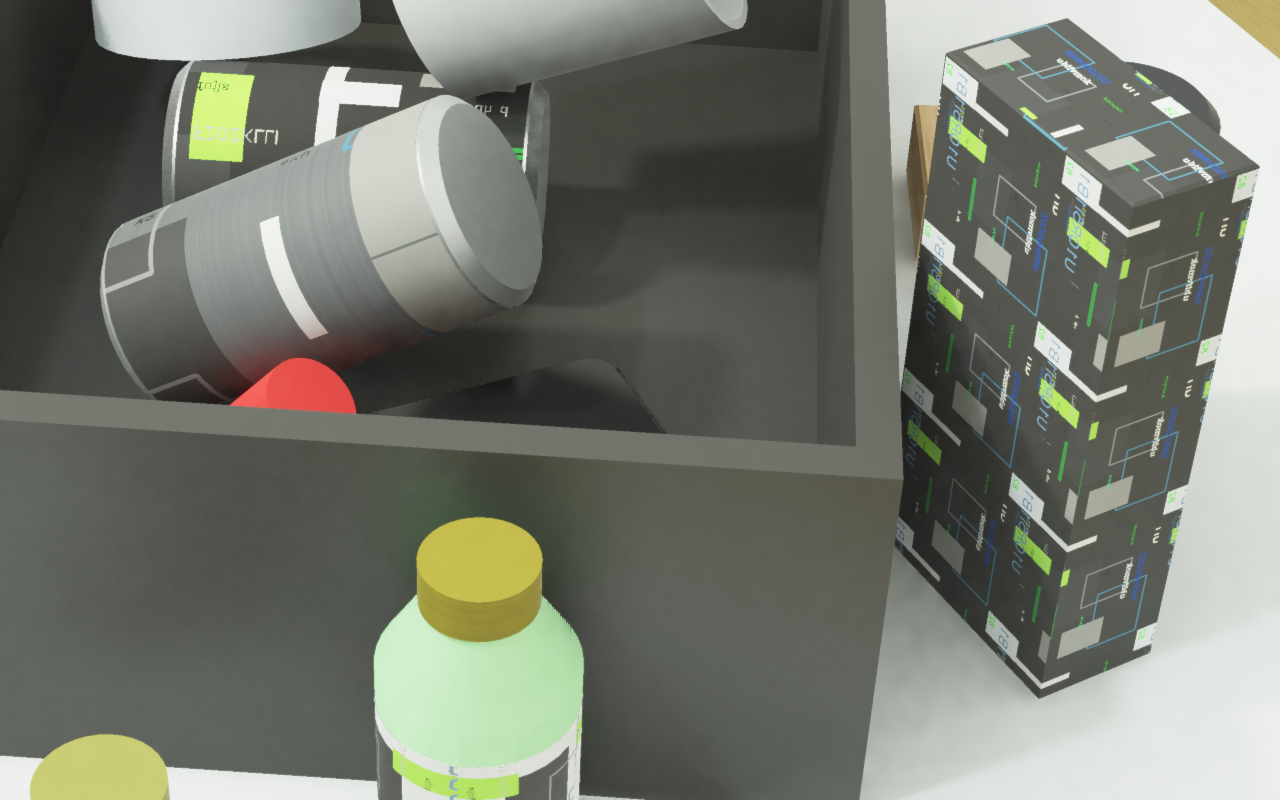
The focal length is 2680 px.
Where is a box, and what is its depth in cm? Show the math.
Location: (1062, 346)
Edges: (1026, 685), (1110, 51)
Span in the image = sqrt((1110 - 1026)^2 + (685 - 51)^2) = 640 px
True span: about 18.4 cm
Distance from the camera = focal length * true span / span in the image = 2680 * 18.4 / 640 = 77.0 cm
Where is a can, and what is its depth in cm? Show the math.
Location: (325, 256)
Edges: (114, 346), (527, 181)
Span in the image = sqrt((527 - 114)^2 + (346 - 181)^2) = 445 px
True span: about 13.4 cm
Distance from the camera = focal length * true span / span in the image = 2680 * 13.4 / 445 = 80.7 cm
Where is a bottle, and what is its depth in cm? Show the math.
Location: (478, 676)
Edges: (374, 658), (582, 658)
Span in the image = 582 - 374 = 208 px
True span: about 5.1 cm
Distance from the camera = focal length * true span / span in the image = 2680 * 5.1 / 208 = 65.7 cm
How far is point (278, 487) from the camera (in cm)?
66.4
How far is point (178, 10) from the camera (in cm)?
88.0
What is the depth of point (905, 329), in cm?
89.8
